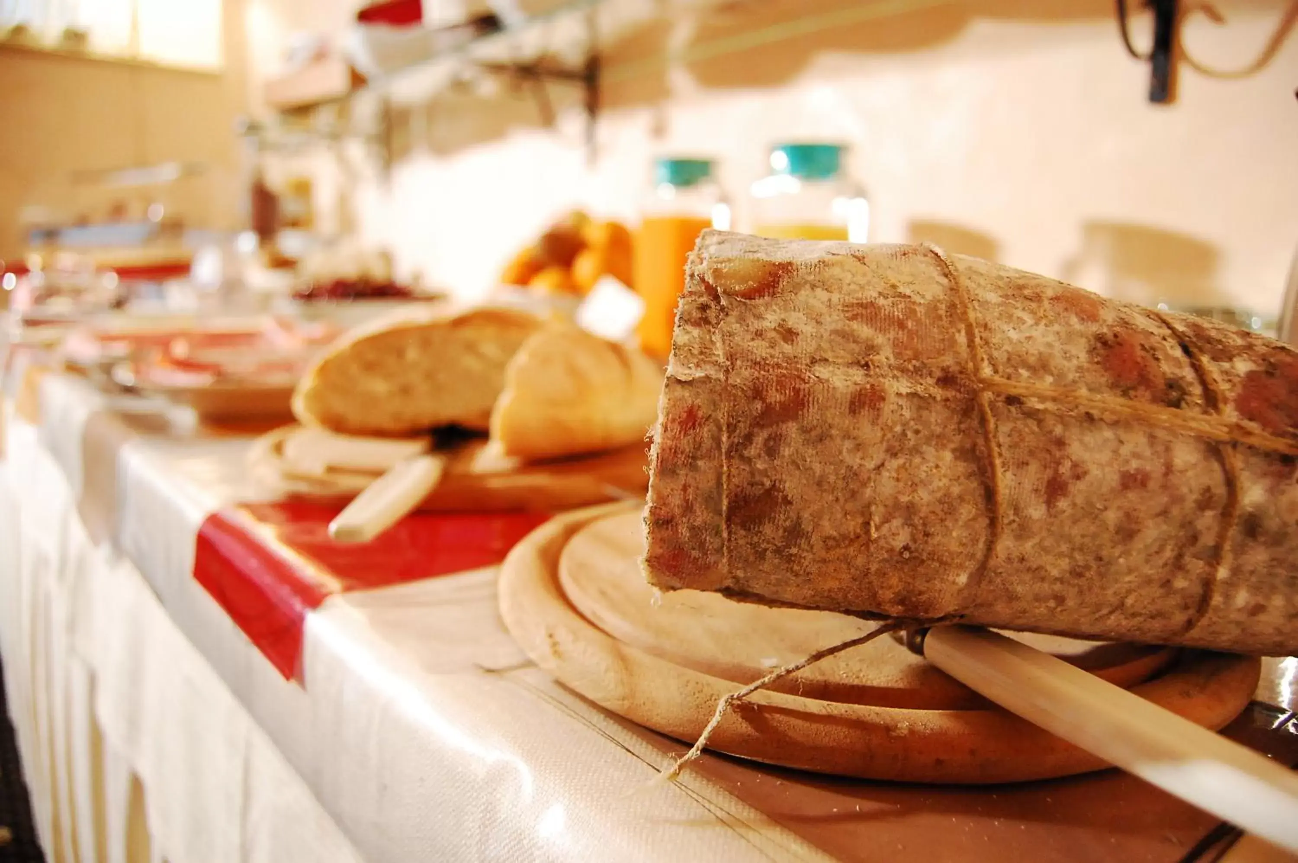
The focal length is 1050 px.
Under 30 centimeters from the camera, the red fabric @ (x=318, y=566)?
no
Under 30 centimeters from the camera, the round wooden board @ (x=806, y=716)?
no
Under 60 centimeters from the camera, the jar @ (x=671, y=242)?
no
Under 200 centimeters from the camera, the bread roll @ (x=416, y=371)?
yes
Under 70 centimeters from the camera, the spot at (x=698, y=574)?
yes
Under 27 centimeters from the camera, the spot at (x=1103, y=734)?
no
